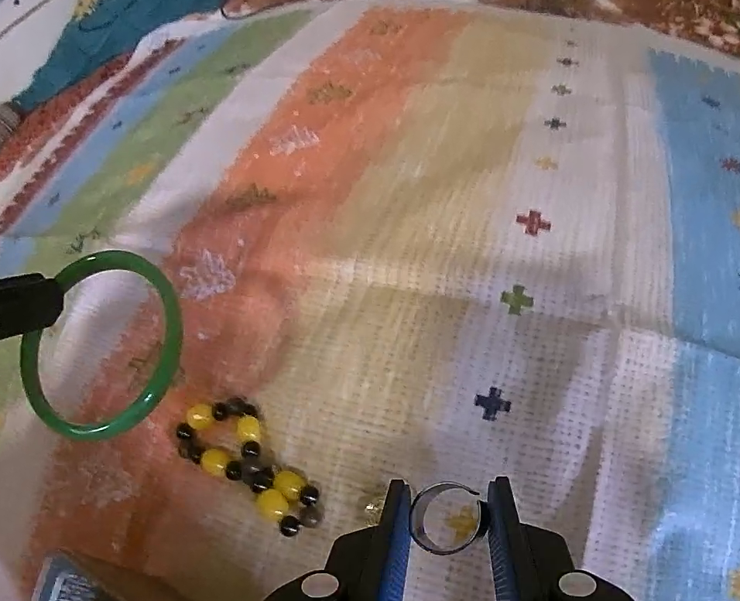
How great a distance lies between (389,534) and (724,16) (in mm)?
719

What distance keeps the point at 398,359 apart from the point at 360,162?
0.527ft

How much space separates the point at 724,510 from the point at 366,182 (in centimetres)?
28.1

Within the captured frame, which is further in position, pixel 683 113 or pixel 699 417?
pixel 683 113

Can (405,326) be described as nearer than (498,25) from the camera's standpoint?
Yes

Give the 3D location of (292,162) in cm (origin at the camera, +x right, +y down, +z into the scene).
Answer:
(-6.0, -10.3, 34.2)

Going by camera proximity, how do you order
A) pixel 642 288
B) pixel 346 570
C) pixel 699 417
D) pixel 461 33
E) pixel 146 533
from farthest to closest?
pixel 461 33 → pixel 642 288 → pixel 146 533 → pixel 699 417 → pixel 346 570

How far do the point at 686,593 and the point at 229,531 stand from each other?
20.9 centimetres

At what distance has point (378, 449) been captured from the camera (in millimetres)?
206

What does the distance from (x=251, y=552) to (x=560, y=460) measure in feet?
0.480

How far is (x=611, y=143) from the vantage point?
0.301m

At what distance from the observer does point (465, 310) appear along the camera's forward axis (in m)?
0.237

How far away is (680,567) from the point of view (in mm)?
145

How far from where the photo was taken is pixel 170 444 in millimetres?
230

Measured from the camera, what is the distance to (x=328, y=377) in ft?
0.765

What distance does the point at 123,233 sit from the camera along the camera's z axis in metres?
0.335

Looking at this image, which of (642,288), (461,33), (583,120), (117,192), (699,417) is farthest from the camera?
(461,33)

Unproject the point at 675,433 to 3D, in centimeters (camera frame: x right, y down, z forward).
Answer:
(13.8, 5.7, 17.8)

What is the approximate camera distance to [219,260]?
0.978 ft

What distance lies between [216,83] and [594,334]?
0.446 metres

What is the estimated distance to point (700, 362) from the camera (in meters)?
0.194

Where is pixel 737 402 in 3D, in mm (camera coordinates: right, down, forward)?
(178, 44, 178)

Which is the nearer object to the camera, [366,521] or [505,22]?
[366,521]
